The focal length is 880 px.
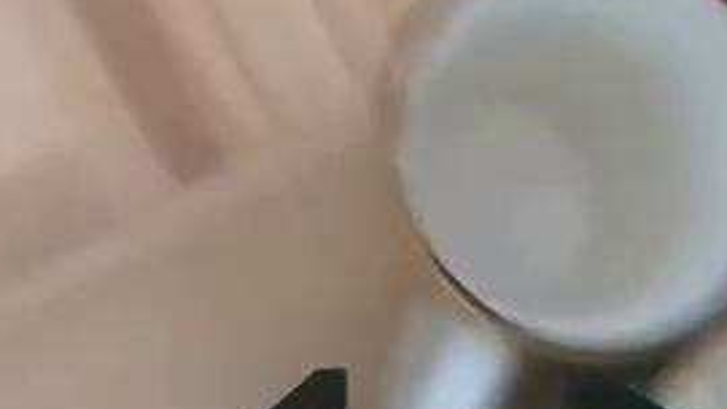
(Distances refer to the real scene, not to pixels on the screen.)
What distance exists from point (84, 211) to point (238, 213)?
0.07m

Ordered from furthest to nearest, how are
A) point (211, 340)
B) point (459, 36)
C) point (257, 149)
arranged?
point (257, 149) > point (211, 340) > point (459, 36)

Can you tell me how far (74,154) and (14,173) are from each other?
0.076 ft

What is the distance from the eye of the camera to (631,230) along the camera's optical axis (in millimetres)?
187

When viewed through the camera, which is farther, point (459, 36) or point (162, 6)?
point (162, 6)

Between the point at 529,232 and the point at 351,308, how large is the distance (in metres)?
0.12

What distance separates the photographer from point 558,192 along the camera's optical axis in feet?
0.62

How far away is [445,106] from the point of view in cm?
19.0

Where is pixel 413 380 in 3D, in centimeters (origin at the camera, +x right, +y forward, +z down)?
(1.2, 19.8, 4.1)

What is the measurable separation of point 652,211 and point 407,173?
0.178 ft

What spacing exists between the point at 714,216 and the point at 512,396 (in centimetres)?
12.8

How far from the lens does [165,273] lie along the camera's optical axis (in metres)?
0.29

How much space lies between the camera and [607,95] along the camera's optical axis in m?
0.19

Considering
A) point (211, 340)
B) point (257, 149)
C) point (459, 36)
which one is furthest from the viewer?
point (257, 149)

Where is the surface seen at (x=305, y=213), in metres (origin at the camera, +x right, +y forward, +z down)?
(-0.019, 0.301, 0.004)

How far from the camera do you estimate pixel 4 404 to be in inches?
11.17

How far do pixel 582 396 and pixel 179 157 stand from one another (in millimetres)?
269

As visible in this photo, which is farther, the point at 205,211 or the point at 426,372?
the point at 205,211

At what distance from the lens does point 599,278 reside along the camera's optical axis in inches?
7.27

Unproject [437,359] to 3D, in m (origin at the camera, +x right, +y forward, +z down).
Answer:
(0.017, 0.195, 0.035)

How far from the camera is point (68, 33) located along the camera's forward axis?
0.35 m

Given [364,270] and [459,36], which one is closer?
[459,36]

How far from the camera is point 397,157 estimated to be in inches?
7.31
